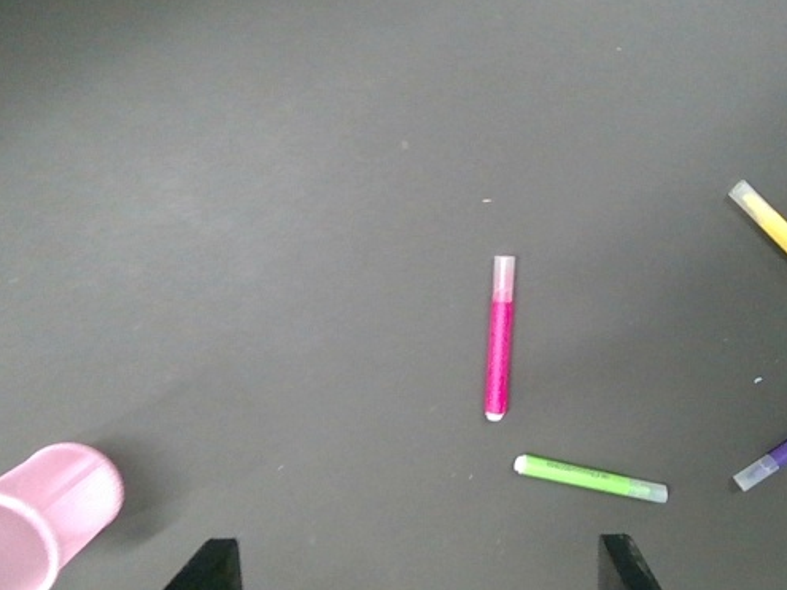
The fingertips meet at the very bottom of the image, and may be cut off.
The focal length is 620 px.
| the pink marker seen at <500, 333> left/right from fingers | right 4.0cm |
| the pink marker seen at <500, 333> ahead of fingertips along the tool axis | 33.2cm |
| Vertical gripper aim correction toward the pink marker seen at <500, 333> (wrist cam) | up |
